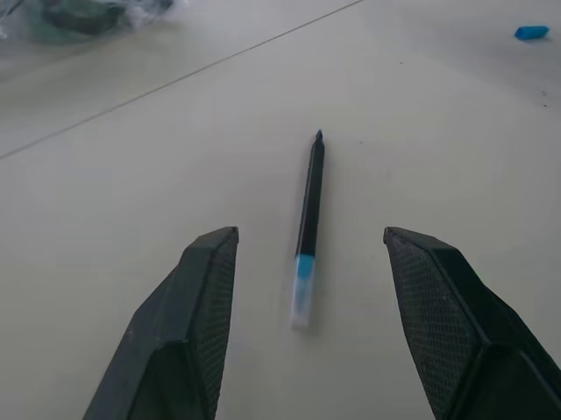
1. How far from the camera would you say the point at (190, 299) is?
65 millimetres
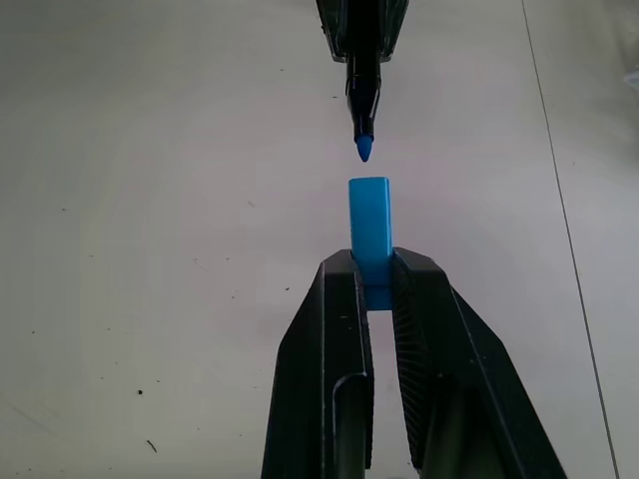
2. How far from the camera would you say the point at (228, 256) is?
186 millimetres
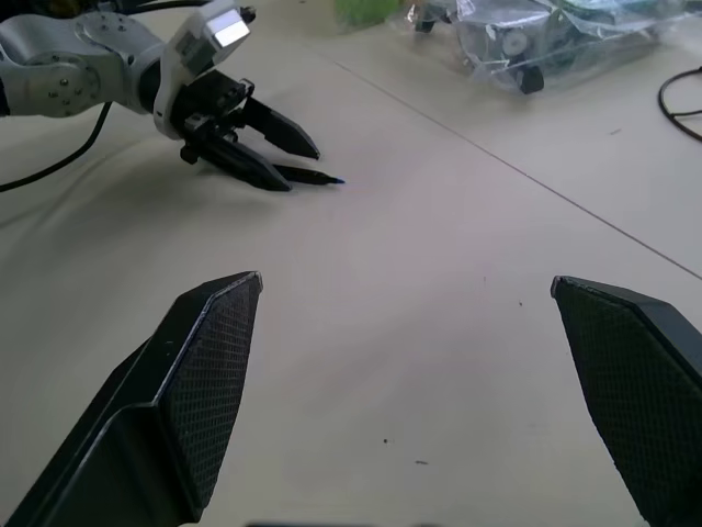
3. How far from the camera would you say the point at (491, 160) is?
371 millimetres
